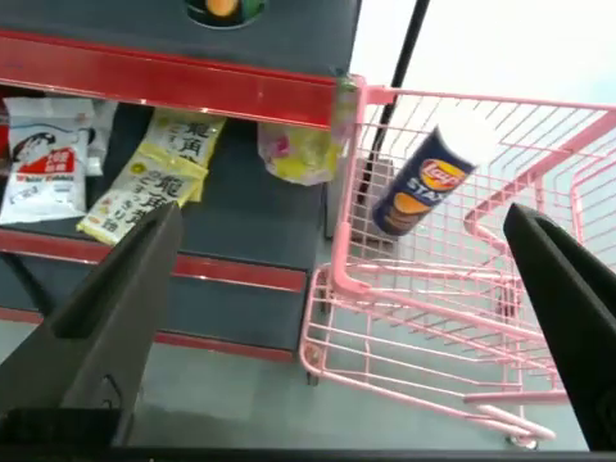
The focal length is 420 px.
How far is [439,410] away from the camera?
1016 mm

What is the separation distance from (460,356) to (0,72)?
3.675 ft

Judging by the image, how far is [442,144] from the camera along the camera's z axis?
44.0cm

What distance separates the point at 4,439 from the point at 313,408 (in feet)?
3.582

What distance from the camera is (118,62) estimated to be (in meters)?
0.310

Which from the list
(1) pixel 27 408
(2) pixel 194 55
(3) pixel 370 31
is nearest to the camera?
(1) pixel 27 408

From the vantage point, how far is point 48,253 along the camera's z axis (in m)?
0.700

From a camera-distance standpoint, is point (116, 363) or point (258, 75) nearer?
point (116, 363)

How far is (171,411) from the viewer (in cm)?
103.5

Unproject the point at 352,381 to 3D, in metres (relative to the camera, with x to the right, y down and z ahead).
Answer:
(0.106, 0.367, 1.029)

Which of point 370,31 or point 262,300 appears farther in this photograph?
point 370,31

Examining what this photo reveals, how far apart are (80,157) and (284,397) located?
730 millimetres

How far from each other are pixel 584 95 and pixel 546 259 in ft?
6.189

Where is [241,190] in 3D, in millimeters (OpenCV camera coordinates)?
(-115, -68, 729)

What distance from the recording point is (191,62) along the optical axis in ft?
1.006

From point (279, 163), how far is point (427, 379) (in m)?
0.716

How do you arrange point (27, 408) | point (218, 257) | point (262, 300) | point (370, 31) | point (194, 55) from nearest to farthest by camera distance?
point (27, 408) → point (194, 55) → point (218, 257) → point (262, 300) → point (370, 31)

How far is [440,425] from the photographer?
107.7 centimetres

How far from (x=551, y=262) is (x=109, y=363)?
0.094 meters

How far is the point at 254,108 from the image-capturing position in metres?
0.322

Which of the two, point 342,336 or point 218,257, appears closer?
point 218,257

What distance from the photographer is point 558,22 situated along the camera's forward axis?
5.757 feet

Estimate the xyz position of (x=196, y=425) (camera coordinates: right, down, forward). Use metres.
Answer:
(-0.271, 0.474, 1.029)
